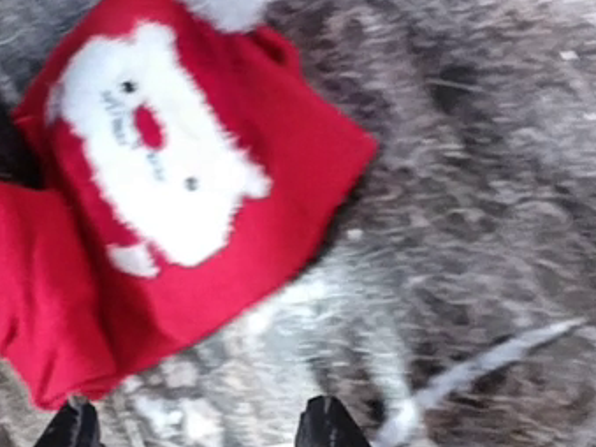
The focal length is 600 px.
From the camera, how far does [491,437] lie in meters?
0.106

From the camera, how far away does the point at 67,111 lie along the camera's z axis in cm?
13.9

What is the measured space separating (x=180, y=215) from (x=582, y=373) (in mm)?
88

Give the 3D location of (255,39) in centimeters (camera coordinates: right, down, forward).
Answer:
(-0.8, -3.8, 12.0)

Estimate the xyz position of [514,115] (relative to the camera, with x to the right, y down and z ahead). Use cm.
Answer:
(4.0, -1.9, 10.5)

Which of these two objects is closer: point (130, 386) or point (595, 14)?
point (595, 14)

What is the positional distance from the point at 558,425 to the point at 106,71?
12.4 cm

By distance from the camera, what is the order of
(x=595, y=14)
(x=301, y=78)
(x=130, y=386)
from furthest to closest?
1. (x=130, y=386)
2. (x=301, y=78)
3. (x=595, y=14)

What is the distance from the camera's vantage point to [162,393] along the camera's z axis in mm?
138

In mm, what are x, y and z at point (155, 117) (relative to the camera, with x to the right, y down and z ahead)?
(-32, -24, 131)

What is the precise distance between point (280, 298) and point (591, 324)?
0.204 ft

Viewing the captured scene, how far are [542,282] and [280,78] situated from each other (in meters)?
0.063

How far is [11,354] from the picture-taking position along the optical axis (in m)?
0.127

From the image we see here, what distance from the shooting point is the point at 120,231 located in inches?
5.27

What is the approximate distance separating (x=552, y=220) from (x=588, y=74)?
0.027 meters

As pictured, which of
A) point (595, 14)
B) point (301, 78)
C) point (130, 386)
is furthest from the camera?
point (130, 386)

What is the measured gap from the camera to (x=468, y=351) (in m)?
0.109

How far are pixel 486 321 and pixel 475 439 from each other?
0.023 m

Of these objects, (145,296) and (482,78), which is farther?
(145,296)

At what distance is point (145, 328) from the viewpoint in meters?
0.133

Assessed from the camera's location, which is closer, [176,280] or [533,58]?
[533,58]

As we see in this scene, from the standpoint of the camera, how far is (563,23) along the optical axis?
0.101 metres

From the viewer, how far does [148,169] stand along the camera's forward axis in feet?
0.431
